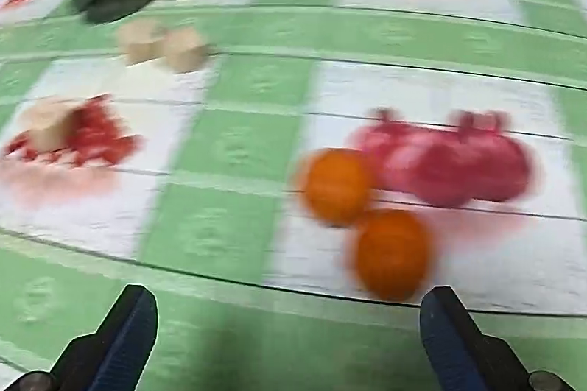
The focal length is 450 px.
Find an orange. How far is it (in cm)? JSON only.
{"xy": [394, 246], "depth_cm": 14.6}
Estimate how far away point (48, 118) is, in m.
0.219
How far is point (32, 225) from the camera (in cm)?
19.8
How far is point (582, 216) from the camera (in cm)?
17.1
